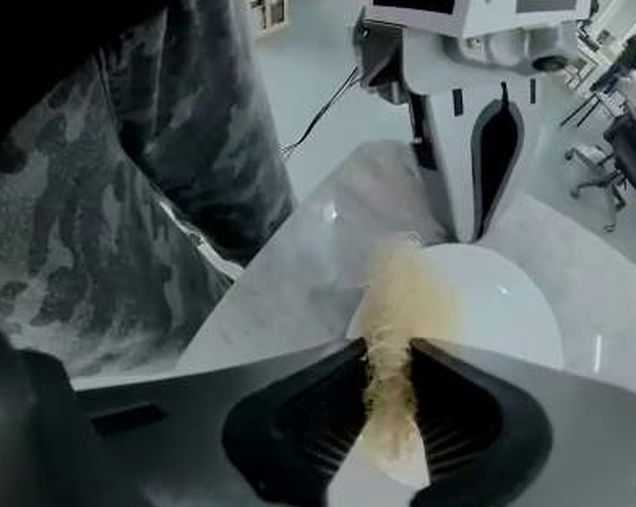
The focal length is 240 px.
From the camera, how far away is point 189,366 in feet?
0.462

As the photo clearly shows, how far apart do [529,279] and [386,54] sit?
17.7 centimetres

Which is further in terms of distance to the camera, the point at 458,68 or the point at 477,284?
the point at 477,284

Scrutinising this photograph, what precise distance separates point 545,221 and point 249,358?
256mm

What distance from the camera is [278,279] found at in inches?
6.07

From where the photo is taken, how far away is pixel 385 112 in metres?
1.198

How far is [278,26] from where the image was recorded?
4.691ft

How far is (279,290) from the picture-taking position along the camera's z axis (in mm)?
152

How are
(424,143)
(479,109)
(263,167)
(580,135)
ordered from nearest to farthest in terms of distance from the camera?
(479,109)
(424,143)
(263,167)
(580,135)

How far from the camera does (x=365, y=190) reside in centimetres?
17.0

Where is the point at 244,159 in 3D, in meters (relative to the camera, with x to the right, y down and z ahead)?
(-0.075, -0.088, 0.233)

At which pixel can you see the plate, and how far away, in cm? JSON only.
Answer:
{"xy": [502, 302], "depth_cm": 13.7}

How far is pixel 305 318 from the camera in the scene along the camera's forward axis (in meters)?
0.147

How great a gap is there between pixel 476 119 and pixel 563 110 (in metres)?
2.698

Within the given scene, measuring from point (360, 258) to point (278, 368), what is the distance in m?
0.091

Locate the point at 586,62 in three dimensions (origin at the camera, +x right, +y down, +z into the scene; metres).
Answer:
(3.019, -2.233, 1.162)

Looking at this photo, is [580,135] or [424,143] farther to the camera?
[580,135]

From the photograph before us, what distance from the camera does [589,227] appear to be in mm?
907
